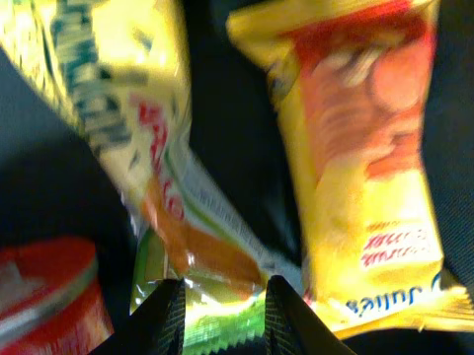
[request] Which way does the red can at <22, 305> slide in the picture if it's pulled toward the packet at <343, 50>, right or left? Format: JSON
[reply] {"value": "right"}
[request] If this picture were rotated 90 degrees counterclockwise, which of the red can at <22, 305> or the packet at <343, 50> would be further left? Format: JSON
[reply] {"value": "the packet"}
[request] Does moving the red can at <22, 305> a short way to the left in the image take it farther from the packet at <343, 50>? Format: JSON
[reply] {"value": "yes"}
